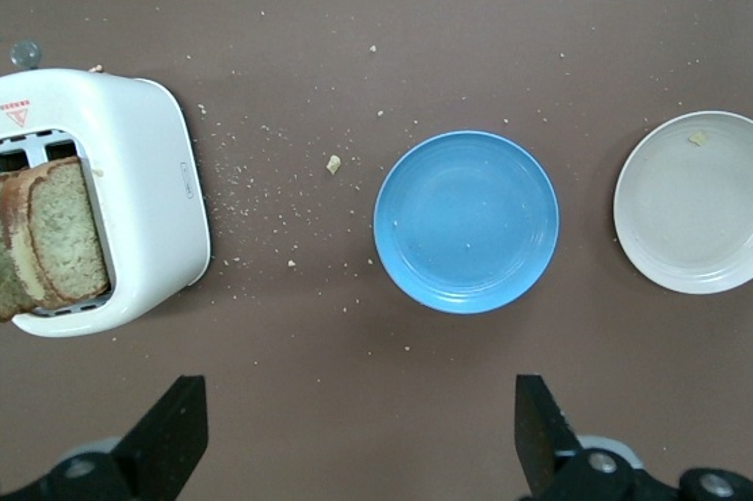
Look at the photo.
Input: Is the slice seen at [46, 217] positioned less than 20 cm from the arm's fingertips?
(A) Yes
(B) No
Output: B
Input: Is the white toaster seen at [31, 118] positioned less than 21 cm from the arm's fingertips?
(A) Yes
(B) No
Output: B
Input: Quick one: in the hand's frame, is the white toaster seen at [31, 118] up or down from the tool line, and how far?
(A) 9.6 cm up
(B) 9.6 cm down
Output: A
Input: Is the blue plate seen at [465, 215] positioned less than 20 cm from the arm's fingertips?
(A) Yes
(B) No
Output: B
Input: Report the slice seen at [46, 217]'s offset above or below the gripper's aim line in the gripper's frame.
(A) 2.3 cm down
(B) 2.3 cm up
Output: B
